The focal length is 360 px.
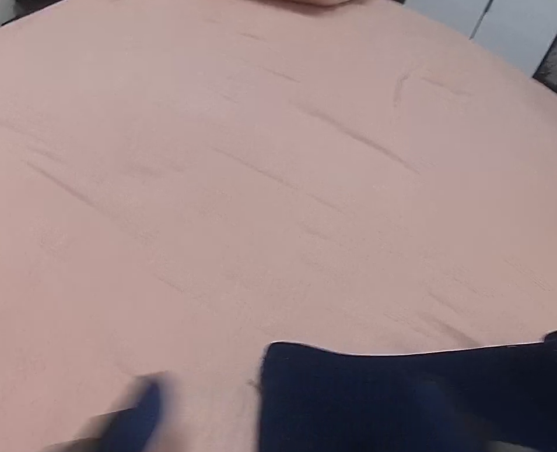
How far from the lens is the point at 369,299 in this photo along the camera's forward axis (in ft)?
0.716

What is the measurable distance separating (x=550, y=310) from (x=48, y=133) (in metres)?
0.475

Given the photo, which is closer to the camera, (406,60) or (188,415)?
(188,415)

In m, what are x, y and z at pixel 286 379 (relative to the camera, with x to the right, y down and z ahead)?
(0.003, 0.075, 0.165)

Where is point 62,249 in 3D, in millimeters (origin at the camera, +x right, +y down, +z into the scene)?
(-138, 10, 200)

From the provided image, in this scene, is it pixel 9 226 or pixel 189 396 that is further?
pixel 9 226

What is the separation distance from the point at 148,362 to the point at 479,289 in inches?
9.26

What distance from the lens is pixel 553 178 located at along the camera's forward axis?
0.414 meters

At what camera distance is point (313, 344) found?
0.191 metres

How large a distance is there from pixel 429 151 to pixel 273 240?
0.221m

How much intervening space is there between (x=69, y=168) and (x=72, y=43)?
0.966 feet

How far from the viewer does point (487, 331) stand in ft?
0.716

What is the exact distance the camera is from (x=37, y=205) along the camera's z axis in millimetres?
218

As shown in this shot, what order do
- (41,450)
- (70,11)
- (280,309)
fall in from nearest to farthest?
(41,450)
(280,309)
(70,11)

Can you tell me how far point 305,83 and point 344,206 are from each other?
0.636 feet

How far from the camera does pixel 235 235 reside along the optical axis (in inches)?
9.09

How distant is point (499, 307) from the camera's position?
0.772 ft

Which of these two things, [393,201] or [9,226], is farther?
[393,201]

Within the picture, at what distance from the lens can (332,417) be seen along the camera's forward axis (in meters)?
0.148

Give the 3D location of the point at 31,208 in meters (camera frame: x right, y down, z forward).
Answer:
(-0.178, -0.020, 0.216)

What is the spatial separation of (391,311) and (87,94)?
1.131 feet

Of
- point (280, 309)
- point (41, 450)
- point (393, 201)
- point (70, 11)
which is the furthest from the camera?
point (70, 11)

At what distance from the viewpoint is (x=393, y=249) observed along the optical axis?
250 millimetres
